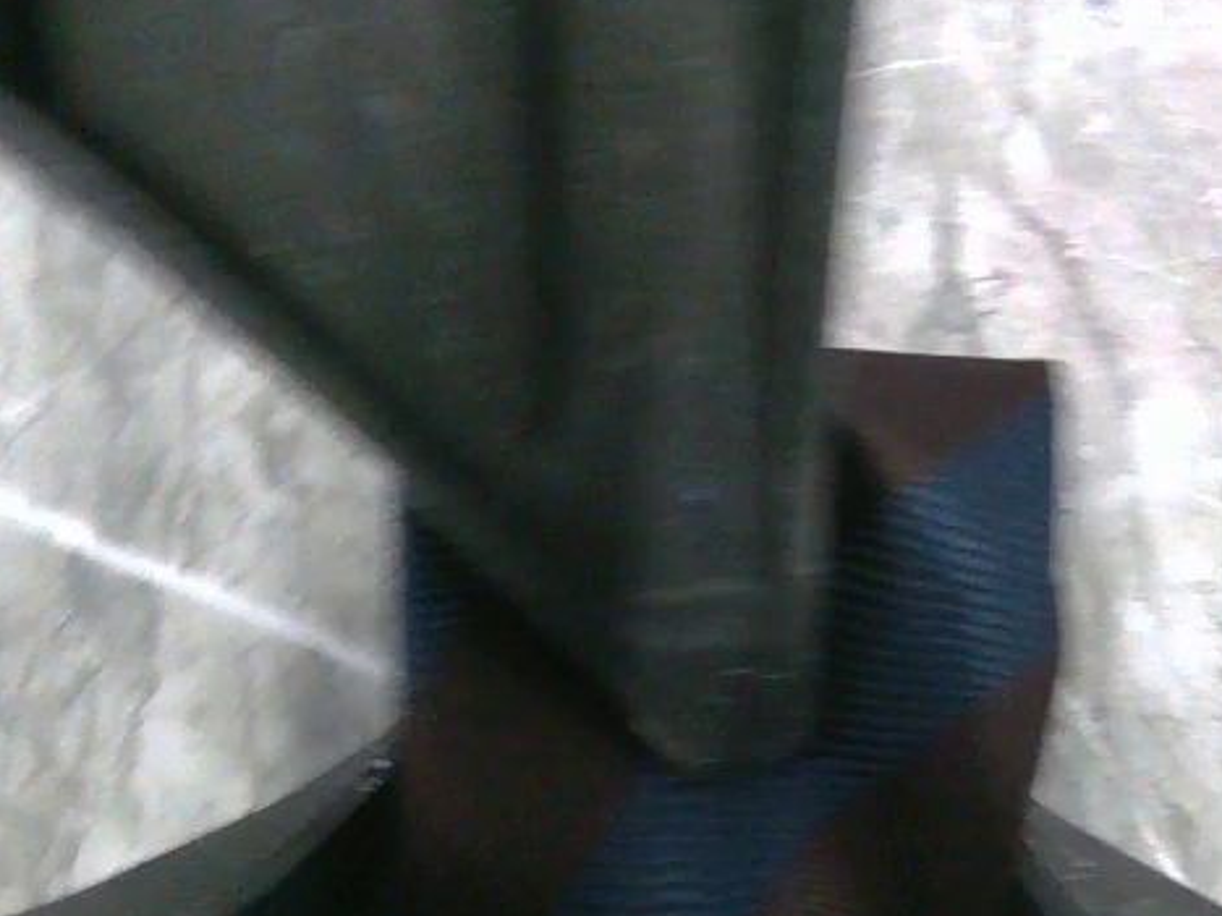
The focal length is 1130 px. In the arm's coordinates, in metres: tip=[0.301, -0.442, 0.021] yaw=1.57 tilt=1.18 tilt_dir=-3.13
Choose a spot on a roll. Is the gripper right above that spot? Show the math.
Roll: at (733, 898)
Where the gripper would land: (681, 749)
Offset right in the image ≈ 0.008 m
Offset up in the image ≈ -0.022 m
Image right, in the arm's axes = (cos(yaw), sin(yaw)) = (cos(1.57), sin(1.57)) = (0.001, 1.000)
Image up, in the arm's axes = (-sin(yaw), cos(yaw)) = (-1.000, 0.001)
Move = offset right · image right + offset up · image up = 0.008 · (0.001, 1.000) + (-0.022) · (-1.000, 0.001) = (0.022, 0.008) m
Target = tip + move = (0.301, -0.442) + (0.022, 0.008) = (0.323, -0.434) m
Distance to move = √(0.022² + 0.008²) = 0.023 m
Lined up (within 0.02 m)? 0.023 ≥ 0.02, so no
